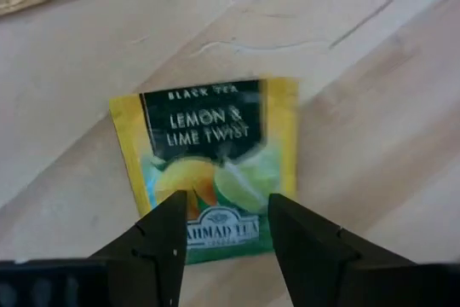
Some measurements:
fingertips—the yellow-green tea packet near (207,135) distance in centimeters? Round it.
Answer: 3
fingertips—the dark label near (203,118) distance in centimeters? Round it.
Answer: 4
